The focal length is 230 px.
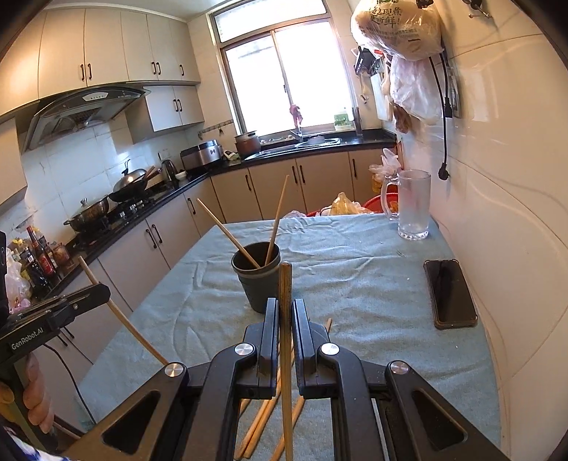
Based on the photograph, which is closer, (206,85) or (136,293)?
(136,293)

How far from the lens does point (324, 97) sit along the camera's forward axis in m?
1.776

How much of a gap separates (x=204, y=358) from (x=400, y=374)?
0.333 metres

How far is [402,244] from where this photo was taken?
45.8 centimetres

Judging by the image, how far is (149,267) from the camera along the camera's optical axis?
1.112 meters

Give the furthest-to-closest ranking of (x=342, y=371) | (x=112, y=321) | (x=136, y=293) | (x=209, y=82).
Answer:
1. (x=209, y=82)
2. (x=136, y=293)
3. (x=112, y=321)
4. (x=342, y=371)

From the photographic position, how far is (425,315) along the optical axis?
0.283 meters

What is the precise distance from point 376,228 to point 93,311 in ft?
3.971

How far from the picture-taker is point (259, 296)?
13.91 inches

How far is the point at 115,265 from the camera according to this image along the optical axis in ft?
2.911

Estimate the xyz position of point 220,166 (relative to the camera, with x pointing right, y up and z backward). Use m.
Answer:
(-0.517, 0.534, -1.756)

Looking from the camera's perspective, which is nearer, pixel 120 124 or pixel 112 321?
pixel 112 321

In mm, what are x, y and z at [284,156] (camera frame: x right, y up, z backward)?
(2, 517, -1521)

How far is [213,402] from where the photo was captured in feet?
0.158

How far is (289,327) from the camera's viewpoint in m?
0.108

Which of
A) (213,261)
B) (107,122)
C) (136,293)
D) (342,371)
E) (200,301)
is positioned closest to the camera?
(342,371)

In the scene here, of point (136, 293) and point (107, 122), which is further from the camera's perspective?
point (107, 122)

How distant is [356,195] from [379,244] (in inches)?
43.75

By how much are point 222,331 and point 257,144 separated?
184.5cm

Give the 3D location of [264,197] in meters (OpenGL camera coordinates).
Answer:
(-0.153, 0.257, -1.716)

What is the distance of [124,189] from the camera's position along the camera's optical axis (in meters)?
1.180

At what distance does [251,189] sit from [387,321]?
5.050 feet

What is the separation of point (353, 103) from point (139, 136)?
1813 mm
